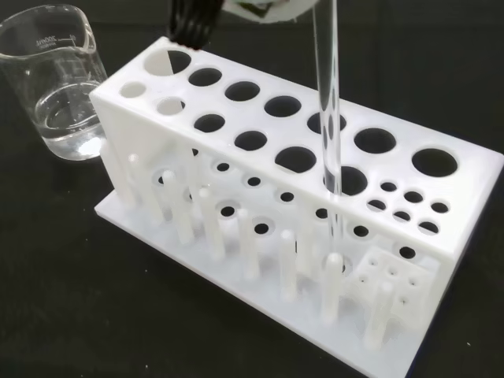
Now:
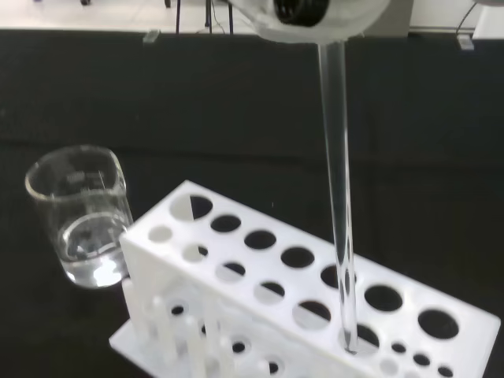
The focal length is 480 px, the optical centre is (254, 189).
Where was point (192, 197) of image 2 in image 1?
[170, 52]
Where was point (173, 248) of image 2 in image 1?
[147, 103]
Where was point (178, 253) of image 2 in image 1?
[152, 107]
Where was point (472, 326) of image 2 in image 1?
[473, 163]
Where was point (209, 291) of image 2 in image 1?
[186, 144]
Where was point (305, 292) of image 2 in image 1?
[289, 139]
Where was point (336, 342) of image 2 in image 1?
[319, 184]
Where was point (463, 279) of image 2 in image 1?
[469, 140]
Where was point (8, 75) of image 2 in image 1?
out of view
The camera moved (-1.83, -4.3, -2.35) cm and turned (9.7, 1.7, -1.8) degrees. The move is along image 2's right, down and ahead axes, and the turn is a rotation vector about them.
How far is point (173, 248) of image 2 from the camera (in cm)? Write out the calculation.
Match in image 1: (147, 103)
Lens distortion: small
With the camera's turn undone = (147, 103) rotated by (-9.7, -1.7, 1.8) degrees = (135, 181)
Shift in y = 181 − 248 = -67 px
Pixels from centre = 181 − 189 = -8 px
Depth = (focal length × move down − pixels from centre × move ahead) / shift = (480 × (-4.3) − (-8) × (-2.35)) / (-67) = (-2064 − 18.8) / (-67) = -2082.8 / (-67) = 31.1 cm
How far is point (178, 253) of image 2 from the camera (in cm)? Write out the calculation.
Match in image 1: (152, 107)
Lens distortion: small
With the camera's turn undone = (152, 107) rotated by (-9.7, -1.7, 1.8) degrees = (140, 185)
Shift in y = 185 − 253 = -68 px
Pixels from centre = 185 − 189 = -4 px
Depth = (focal length × move down − pixels from centre × move ahead) / shift = (480 × (-4.3) − (-4) × (-2.35)) / (-68) = (-2064 − 9.4) / (-68) = -2073.4 / (-68) = 30.5 cm
